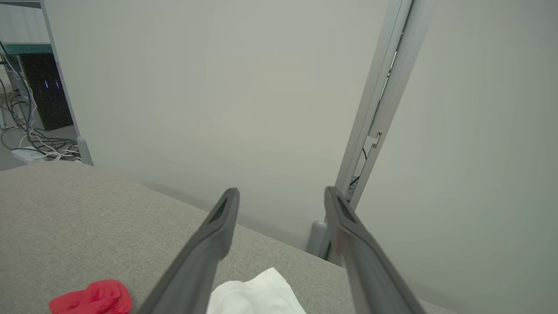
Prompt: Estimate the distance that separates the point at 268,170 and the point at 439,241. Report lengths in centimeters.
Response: It's about 40 cm.

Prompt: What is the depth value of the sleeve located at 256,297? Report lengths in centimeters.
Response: About 25 cm from the camera.

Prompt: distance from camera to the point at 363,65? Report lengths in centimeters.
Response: 38 cm.

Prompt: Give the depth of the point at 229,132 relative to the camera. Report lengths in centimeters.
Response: Maybe 54 cm.

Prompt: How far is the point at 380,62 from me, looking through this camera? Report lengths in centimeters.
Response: The camera is 37 cm from the point at 380,62.

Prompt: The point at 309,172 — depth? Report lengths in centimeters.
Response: It's 50 cm away.

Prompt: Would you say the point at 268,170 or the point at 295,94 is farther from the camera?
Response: It's the point at 268,170.

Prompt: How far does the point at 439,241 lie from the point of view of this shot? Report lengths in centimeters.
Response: Approximately 44 cm.

